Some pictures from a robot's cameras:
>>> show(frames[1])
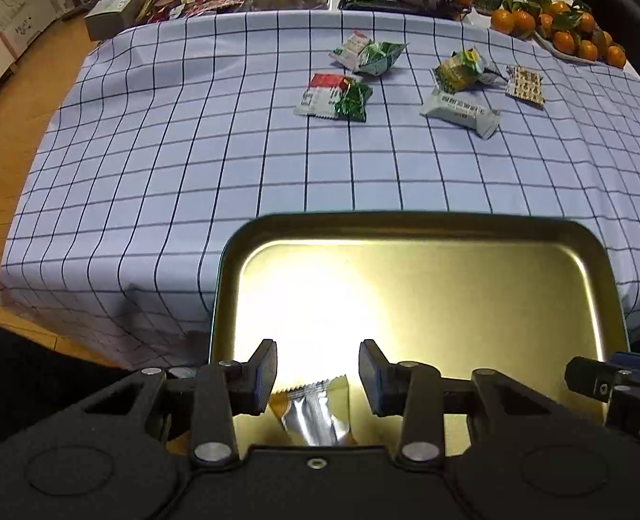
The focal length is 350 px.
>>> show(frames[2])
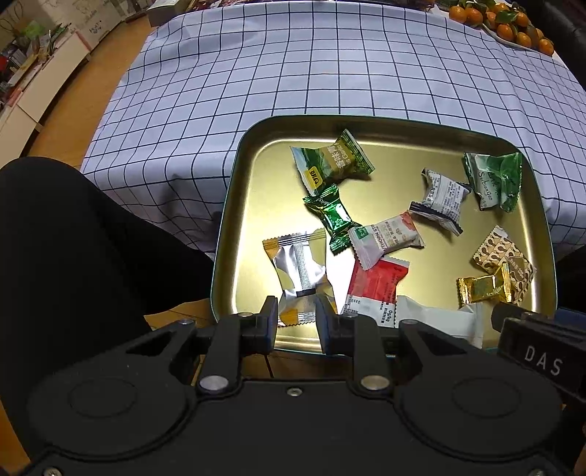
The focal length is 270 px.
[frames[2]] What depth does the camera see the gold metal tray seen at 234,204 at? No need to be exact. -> Roughly 23 cm
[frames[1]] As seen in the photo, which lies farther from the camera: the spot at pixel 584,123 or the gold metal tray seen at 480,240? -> The spot at pixel 584,123
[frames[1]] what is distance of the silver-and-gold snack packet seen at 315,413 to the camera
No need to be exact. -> Roughly 20 cm
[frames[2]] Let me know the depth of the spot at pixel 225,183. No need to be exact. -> Roughly 28 cm
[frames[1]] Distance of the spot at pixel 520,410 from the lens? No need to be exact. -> Roughly 7 cm
